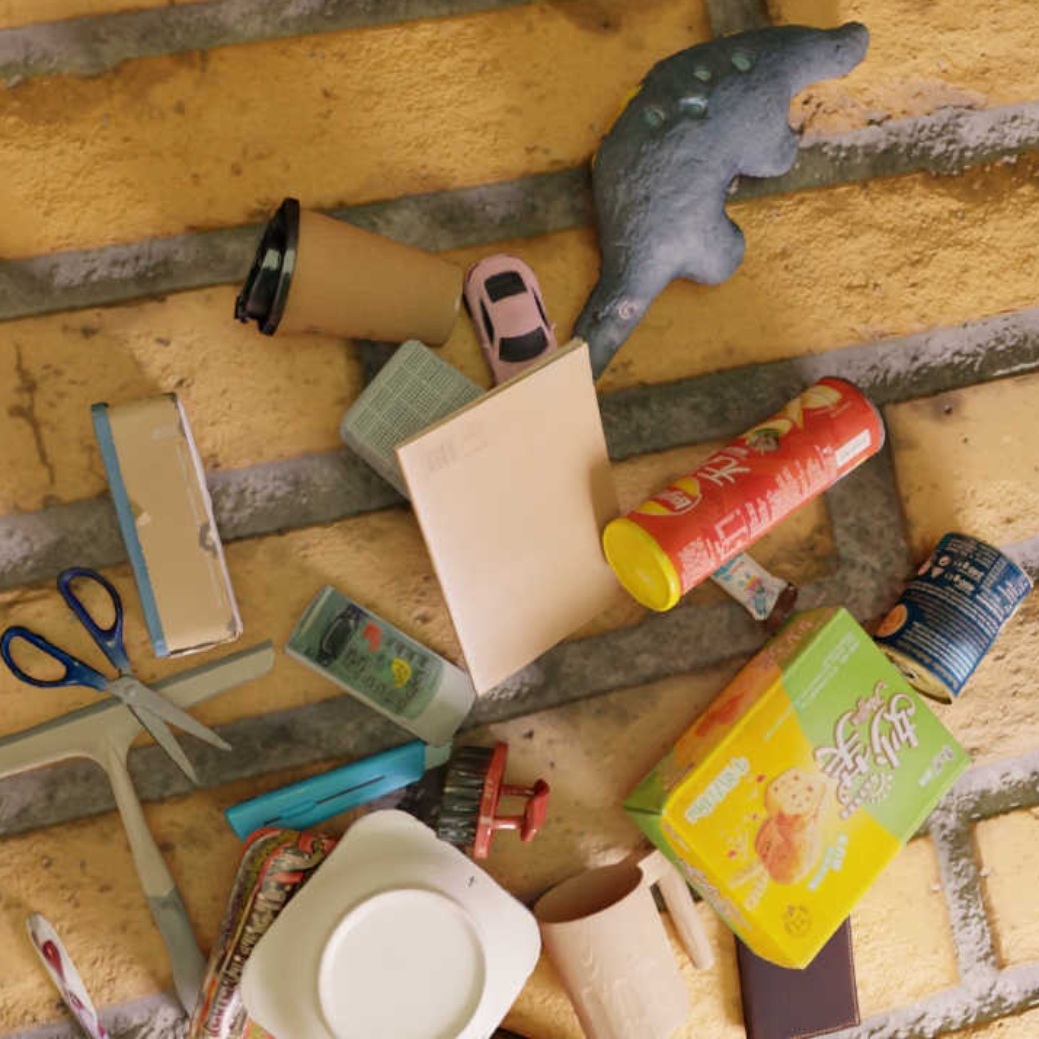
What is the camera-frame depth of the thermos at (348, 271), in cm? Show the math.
Edge pixels: (254, 256), (450, 335)
Real size across the view ≈ 14.4 cm
Apparent size = sqrt((450 - 254)^2 + (335 - 256)^2) = 211 px
Focal length ≈ 1340 px
Distance from the camera = focal length * real size / apparent size = 1340 * 14.4 / 211 = 91.5 cm
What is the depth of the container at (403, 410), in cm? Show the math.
Edge pixels: (446, 361), (368, 465)
Real size across the view ≈ 9.0 cm
Apparent size = sqrt((446 - 368)^2 + (465 - 361)^2) = 130 px
Distance from the camera = focal length * real size / apparent size = 1340 * 9.0 / 130 = 92.8 cm
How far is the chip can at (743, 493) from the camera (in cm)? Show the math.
Edge pixels: (619, 583), (866, 396)
Real size across the view ≈ 22.1 cm
Apparent size = sqrt((866 - 619)^2 + (583 - 396)^2) = 310 px
Distance from the camera = focal length * real size / apparent size = 1340 * 22.1 / 310 = 95.5 cm
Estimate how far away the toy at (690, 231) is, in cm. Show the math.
Edge pixels: (804, 25), (594, 375)
Real size across the view ≈ 29.4 cm
Apparent size = sqrt((804 - 594)^2 + (375 - 25)^2) = 408 px
Distance from the camera = focal length * real size / apparent size = 1340 * 29.4 / 408 = 96.6 cm
